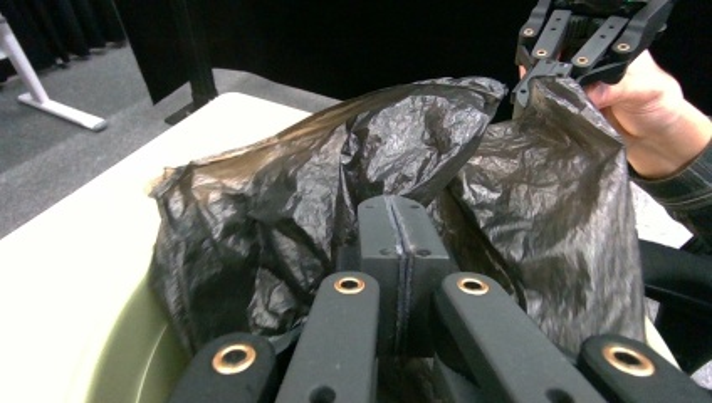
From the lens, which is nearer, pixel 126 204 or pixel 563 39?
pixel 563 39

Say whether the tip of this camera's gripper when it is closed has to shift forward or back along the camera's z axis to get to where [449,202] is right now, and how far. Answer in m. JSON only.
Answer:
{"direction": "forward", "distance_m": 0.024}

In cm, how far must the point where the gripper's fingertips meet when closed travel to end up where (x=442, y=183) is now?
3.4

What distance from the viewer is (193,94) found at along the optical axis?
1.646m

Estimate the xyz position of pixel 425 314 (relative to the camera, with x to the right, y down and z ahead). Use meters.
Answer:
(0.016, 0.025, 0.081)

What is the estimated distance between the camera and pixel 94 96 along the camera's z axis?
1814mm

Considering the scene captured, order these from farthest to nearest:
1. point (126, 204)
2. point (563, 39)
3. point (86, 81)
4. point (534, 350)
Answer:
1. point (86, 81)
2. point (126, 204)
3. point (563, 39)
4. point (534, 350)

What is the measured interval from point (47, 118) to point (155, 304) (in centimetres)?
204.1

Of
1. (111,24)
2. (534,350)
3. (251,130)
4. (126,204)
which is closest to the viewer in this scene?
(534,350)

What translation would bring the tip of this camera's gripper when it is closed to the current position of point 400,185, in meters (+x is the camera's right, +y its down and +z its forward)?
(0.007, -0.014, 0.024)

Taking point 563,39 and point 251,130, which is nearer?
point 563,39

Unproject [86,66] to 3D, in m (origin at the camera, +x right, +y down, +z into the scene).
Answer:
(-1.518, -0.764, 2.034)

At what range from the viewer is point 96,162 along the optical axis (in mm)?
1458

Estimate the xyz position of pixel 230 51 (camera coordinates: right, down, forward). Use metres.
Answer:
(-0.542, -0.653, 1.572)

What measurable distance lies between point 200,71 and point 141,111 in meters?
0.423

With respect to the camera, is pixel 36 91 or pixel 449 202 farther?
pixel 36 91

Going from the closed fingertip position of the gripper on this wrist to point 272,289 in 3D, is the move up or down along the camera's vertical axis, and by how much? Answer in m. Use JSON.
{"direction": "down", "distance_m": 0.025}

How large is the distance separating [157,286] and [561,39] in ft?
0.862

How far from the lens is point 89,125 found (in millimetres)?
1589

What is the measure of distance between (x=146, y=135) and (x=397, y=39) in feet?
3.833

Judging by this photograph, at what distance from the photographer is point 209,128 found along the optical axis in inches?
22.24

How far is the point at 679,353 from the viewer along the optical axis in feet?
1.569

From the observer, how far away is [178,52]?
146.4cm

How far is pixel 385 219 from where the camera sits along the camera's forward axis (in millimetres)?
97

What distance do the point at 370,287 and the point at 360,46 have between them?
4.313ft

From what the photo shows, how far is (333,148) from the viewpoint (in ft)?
0.511

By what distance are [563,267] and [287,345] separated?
0.281 ft
